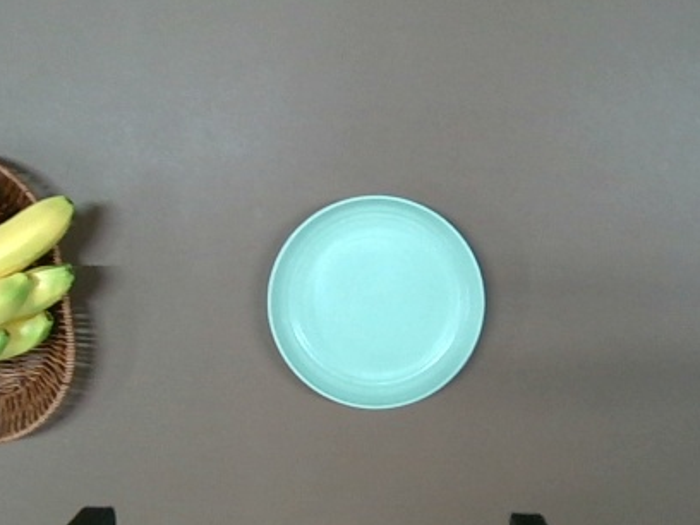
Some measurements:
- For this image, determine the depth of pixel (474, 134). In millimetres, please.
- 618 mm.
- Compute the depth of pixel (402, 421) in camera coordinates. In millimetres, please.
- 646 mm.
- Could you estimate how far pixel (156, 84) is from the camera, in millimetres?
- 623 mm.
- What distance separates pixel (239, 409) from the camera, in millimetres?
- 651 mm.
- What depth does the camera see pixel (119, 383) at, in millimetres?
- 653 mm.
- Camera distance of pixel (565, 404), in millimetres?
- 639 mm.
